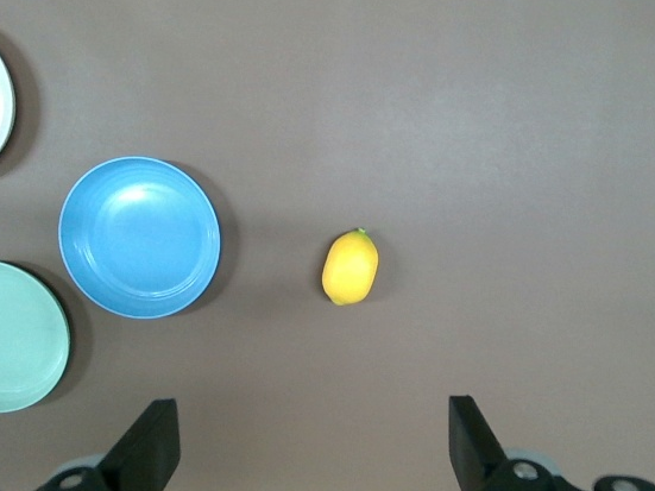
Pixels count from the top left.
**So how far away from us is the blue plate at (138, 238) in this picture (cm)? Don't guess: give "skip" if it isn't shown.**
58.7

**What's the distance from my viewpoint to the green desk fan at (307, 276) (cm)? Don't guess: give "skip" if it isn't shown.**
skip

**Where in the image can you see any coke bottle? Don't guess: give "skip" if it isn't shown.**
skip

